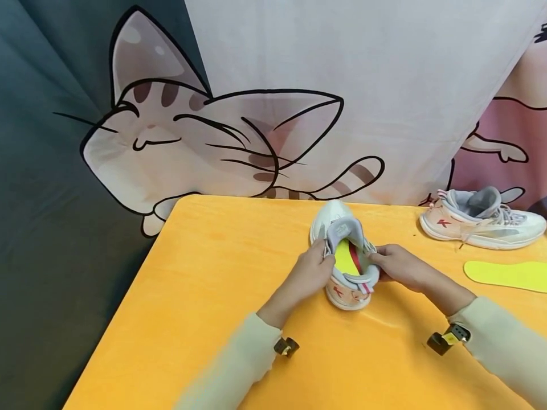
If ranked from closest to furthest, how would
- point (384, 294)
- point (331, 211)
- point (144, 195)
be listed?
1. point (384, 294)
2. point (331, 211)
3. point (144, 195)

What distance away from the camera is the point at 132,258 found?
64.1cm

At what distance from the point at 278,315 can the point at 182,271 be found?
1.027 ft

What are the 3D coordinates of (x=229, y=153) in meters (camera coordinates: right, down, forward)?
(-0.103, -0.135, 0.645)

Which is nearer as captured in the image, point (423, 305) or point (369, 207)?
point (423, 305)

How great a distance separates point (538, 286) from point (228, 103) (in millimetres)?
793

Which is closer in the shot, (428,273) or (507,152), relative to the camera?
(428,273)

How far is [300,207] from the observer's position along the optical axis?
737mm

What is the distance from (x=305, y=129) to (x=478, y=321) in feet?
1.53

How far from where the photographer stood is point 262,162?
0.65 meters

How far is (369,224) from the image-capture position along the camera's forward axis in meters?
0.69

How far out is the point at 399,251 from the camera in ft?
1.44

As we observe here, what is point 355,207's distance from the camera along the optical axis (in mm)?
716

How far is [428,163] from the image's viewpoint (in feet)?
1.84

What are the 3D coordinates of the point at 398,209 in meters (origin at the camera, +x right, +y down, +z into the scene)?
(0.343, 0.013, 0.697)

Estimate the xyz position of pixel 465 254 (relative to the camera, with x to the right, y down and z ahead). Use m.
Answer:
(0.449, 0.129, 0.579)

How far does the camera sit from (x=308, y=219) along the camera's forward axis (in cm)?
70.5

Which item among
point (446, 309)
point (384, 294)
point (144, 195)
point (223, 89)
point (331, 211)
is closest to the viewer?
point (446, 309)

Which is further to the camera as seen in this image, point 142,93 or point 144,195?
point 144,195

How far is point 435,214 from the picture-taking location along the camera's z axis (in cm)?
58.7

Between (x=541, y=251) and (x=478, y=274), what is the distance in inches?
7.22

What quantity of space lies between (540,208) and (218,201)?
0.83 meters

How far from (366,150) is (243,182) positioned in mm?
332
